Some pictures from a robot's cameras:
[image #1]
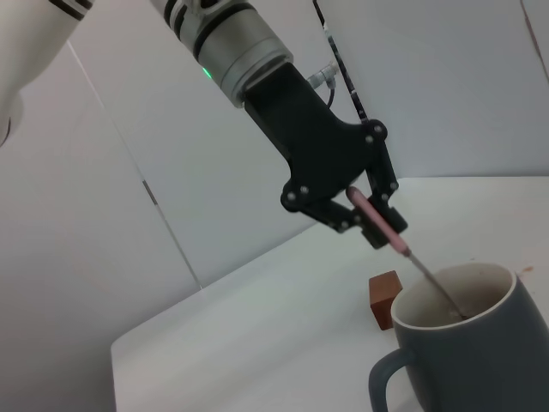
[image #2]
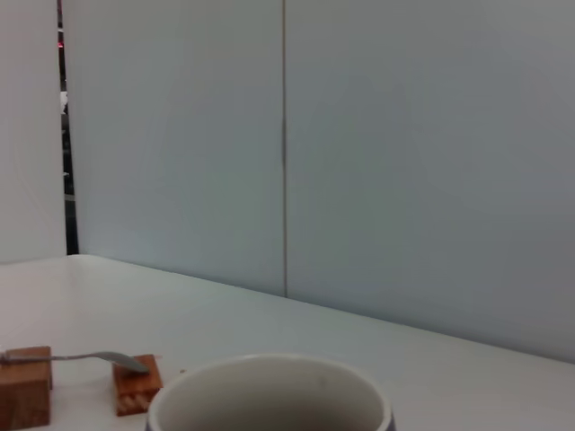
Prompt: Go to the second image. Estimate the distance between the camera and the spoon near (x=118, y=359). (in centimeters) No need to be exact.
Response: 36 cm.

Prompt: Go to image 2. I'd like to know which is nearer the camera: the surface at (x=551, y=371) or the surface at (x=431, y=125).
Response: The surface at (x=551, y=371).

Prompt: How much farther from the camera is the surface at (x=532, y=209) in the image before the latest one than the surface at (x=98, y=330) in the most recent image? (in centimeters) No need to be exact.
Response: 11 cm.

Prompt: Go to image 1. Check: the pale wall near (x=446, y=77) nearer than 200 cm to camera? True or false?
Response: True.

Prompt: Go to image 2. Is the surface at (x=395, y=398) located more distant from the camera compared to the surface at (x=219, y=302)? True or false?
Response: False.

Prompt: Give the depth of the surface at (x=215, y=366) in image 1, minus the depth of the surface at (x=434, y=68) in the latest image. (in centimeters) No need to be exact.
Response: 9 cm.

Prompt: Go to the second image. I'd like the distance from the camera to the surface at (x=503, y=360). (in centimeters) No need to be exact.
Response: 44 cm.

